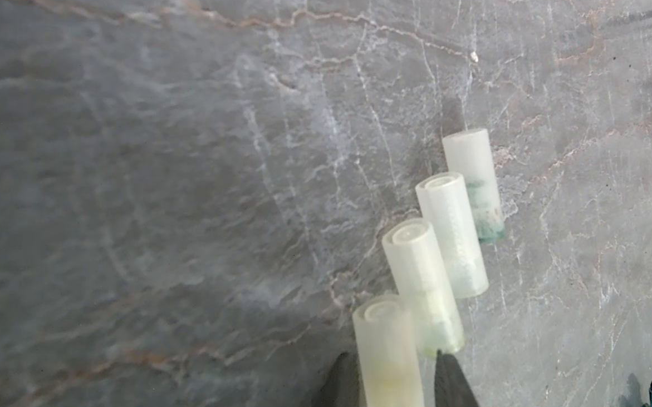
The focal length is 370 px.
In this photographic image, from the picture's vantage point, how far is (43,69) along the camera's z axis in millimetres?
70

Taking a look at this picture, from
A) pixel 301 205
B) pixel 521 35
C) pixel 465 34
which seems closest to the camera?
pixel 301 205

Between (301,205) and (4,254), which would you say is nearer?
(4,254)

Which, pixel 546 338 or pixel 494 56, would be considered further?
pixel 546 338

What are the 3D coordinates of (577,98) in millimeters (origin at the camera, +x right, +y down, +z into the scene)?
(142, -55, 186)

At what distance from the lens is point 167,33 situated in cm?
7.9

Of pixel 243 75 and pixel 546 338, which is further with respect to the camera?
pixel 546 338

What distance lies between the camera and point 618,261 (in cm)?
22.0

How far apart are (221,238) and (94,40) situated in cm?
4.2

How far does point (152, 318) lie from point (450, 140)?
0.09 meters

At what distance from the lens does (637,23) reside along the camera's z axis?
0.25 meters

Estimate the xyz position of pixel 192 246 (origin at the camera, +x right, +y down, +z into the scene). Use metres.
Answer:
(-0.026, 0.008, 0.084)

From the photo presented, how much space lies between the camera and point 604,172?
207mm

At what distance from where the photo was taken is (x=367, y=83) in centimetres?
10.6

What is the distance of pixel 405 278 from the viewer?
10.5 centimetres

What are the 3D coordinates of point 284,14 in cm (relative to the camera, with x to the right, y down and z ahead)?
(-1.0, -4.4, 9.2)

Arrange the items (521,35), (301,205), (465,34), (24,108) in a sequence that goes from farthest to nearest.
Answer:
(521,35) > (465,34) > (301,205) > (24,108)

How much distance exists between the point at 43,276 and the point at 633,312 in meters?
0.31

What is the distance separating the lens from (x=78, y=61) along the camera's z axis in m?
0.07

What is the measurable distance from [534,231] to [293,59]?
13.1 cm

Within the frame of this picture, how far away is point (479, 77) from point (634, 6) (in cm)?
24.1

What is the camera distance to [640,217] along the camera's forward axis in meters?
0.25

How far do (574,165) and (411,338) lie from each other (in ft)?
0.49
